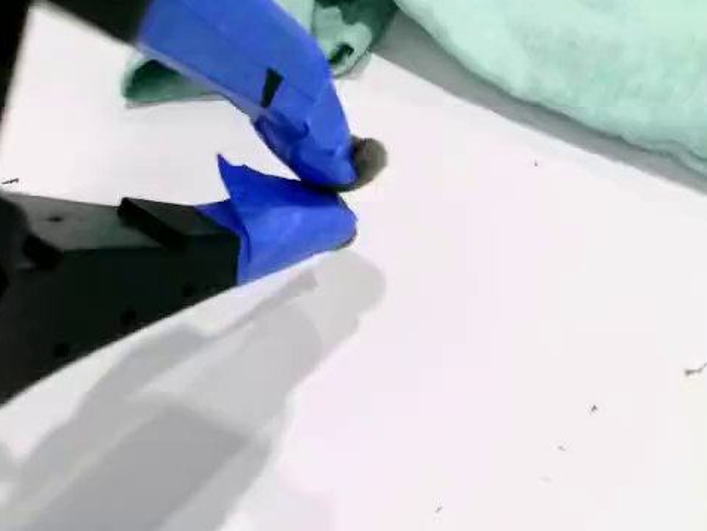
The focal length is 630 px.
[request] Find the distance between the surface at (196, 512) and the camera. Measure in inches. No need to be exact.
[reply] That's 5 inches.
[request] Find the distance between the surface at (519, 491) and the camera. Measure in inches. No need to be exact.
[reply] That's 5 inches.
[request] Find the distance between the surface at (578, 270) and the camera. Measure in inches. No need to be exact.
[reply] That's 6 inches.
